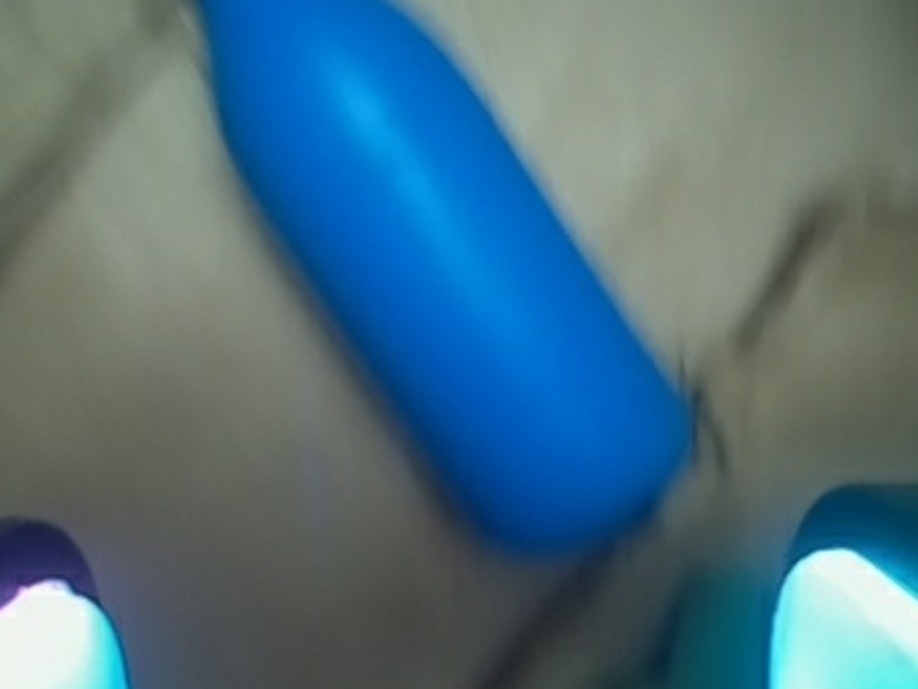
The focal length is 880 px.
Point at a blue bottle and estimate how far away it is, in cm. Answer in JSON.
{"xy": [403, 216], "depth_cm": 10.7}
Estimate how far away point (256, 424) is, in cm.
13.4
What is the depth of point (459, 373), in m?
0.109
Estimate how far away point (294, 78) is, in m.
0.108
